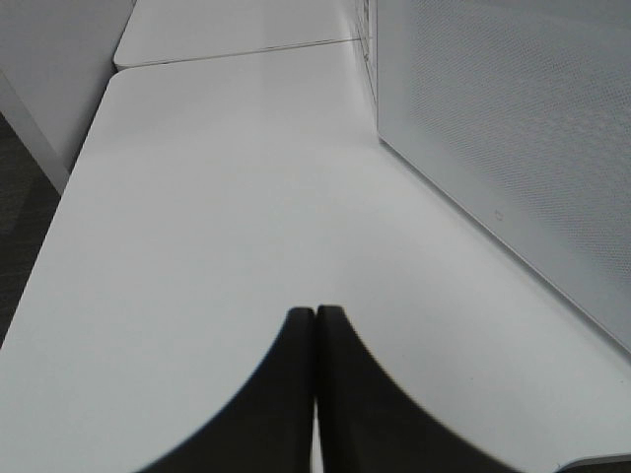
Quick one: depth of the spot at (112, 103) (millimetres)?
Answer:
about 667 mm
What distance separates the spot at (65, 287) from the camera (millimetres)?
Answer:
about 463 mm
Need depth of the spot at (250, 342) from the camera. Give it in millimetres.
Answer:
about 402 mm
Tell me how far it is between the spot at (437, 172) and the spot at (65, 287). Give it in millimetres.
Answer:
about 371 mm
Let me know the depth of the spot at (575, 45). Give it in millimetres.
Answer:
about 280 mm
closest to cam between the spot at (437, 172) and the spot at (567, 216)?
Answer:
the spot at (567, 216)
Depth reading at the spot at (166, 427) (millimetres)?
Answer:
about 363 mm
